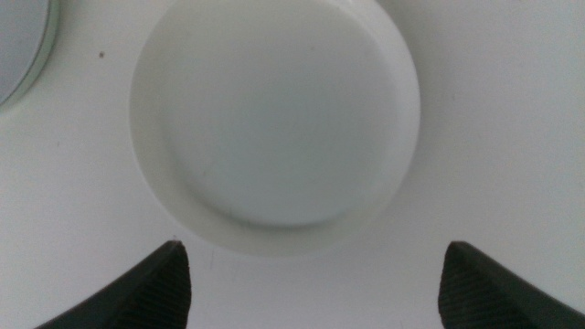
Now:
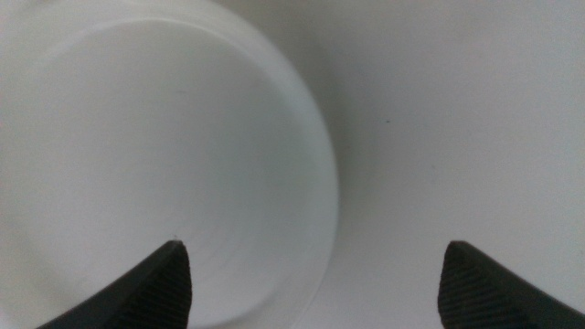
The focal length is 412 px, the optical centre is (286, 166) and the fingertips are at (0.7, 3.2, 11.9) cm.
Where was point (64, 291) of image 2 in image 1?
[187, 179]
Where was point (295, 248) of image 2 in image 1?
[365, 183]
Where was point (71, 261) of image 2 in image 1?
[197, 159]
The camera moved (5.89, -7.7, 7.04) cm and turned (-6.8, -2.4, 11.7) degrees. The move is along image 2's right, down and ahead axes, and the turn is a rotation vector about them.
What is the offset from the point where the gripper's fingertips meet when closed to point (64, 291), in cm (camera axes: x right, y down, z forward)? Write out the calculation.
Match in image 1: (187, 179)
Lens distortion: small
With the camera's turn undone = (187, 179) rotated by (6.8, 2.4, -11.7) degrees = (205, 148)
Shift in y = 148 - 291 = -143 px
Pixels from centre = 148 - 166 = -18 px
Depth = (focal length * move down - pixels from centre * move ahead) / shift = (412 * (-7.7) - (-18) * 7.04) / (-143) = (-3172.4 - (-126.72)) / (-143) = -3045.68 / (-143) = 21.3 cm
Right of the camera = (x - centre x) * depth / focal length = (64 - 286) * 21.3 / 412 = -11.5 cm
Down from the camera = (y - centre y) * depth / focal length = (291 - 166) * 21.3 / 412 = 6.5 cm
Offset = (right, down, depth) - fingertips = (-11.5, 6.5, 21.3) - (0.7, 3.2, 11.9) = (-12.2, 3.3, 9.4) cm
Between the fingers? no
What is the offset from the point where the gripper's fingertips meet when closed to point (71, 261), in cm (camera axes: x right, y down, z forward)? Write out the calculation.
Match in image 1: (197, 159)
Lens distortion: small
With the camera's turn undone = (197, 159) rotated by (6.8, 2.4, -11.7) degrees = (210, 127)
Shift in x = 210 - 71 = 139 px
Pixels from centre = 210 - 286 = -76 px
Depth = (focal length * move right - pixels from centre * move ahead) / shift = (412 * 5.89 - (-76) * 7.04) / 139 = (2426.68 - (-535.04)) / 139 = 2961.72 / 139 = 21.3 cm
Right of the camera = (x - centre x) * depth / focal length = (71 - 286) * 21.3 / 412 = -11.1 cm
Down from the camera = (y - centre y) * depth / focal length = (261 - 166) * 21.3 / 412 = 4.9 cm
Offset = (right, down, depth) - fingertips = (-11.1, 4.9, 21.3) - (0.7, 3.2, 11.9) = (-11.8, 1.7, 9.4) cm
Between the fingers? no
